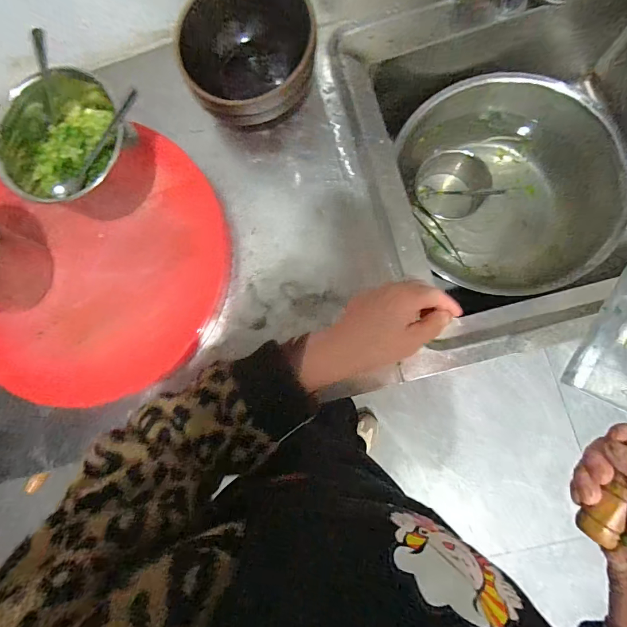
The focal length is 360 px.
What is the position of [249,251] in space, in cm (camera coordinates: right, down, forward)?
(-9.4, -9.0, 51.9)

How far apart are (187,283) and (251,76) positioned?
31.0 centimetres

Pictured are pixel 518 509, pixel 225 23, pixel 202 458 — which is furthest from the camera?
pixel 518 509

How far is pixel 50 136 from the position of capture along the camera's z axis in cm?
44.0

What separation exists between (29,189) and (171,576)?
0.495 m

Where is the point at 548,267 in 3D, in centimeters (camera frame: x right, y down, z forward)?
(39.9, -8.1, 63.9)

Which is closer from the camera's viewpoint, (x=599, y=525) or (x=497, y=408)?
(x=599, y=525)

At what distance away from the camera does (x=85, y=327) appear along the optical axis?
48.9cm

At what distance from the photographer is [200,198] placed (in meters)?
0.500

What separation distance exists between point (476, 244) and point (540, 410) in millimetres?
655

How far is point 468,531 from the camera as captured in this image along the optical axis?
1151 millimetres

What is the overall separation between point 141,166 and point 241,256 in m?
0.181

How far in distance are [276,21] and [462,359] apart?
0.515m

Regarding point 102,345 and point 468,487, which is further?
point 468,487

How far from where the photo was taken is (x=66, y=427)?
0.529m

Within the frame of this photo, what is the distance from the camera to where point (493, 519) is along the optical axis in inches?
44.33

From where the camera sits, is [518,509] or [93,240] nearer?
[93,240]

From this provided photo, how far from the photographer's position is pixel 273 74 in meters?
0.513

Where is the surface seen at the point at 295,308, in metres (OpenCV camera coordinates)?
(-0.026, -0.007, 0.508)

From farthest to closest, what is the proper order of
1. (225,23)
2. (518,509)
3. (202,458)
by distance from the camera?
1. (518,509)
2. (225,23)
3. (202,458)

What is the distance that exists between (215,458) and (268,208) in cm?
35.1

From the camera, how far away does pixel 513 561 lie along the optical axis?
1.081m

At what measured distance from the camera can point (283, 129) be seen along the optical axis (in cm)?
52.8
